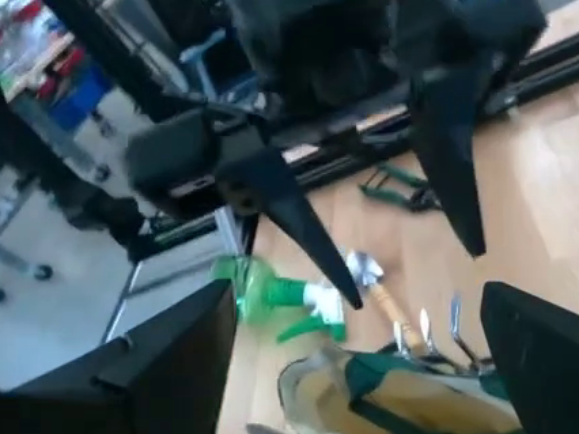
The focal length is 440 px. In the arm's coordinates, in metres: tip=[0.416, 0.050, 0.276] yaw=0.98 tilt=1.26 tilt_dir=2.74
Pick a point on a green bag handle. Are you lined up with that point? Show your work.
Green bag handle: pixel (367, 369)
Spot straight below the gripper: below the picture
Error right in the picture ≈ -0.065 m
Error up in the picture ≈ 0.074 m
Picture right, in the arm's axes = (cos(yaw), sin(yaw)) = (cos(0.98), sin(0.98)) = (0.557, 0.830)
Picture up, in the arm's axes = (-sin(yaw), cos(yaw)) = (-0.830, 0.557)
Move = error right × picture right + error up × picture up = -0.065 × (0.557, 0.830) + 0.074 × (-0.830, 0.557) = (-0.098, -0.013) m
Target = tip + move = (0.416, 0.050) + (-0.098, -0.013) = (0.318, 0.037) m
Distance to move = √((-0.098)² + (-0.013)²) = 0.099 m
Lined up (within 0.02 m)? 0.099 ≥ 0.02, so no
